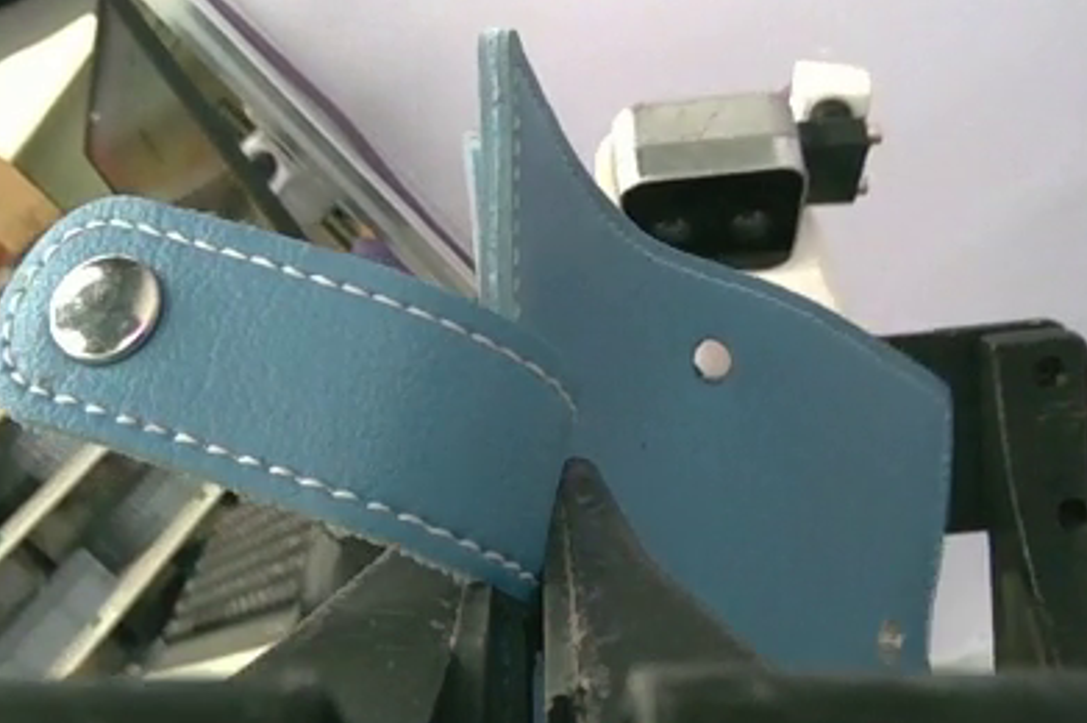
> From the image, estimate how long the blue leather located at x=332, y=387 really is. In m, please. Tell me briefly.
The actual length of the blue leather located at x=332, y=387 is close to 0.052 m.
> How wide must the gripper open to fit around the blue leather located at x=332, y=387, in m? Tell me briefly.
The real width of the blue leather located at x=332, y=387 is roughly 0.023 m.
